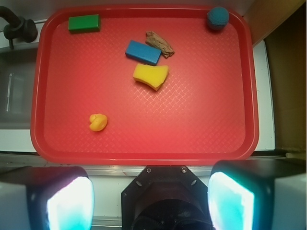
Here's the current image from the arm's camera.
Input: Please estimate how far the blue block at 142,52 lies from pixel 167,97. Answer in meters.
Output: 0.095m
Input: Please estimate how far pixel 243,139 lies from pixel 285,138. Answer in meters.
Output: 0.073m
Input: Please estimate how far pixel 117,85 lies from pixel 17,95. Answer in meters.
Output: 0.205m
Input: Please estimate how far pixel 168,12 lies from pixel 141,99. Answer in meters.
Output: 0.182m
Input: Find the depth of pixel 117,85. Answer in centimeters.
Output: 29.6cm
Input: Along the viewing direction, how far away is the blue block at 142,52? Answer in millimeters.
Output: 287mm
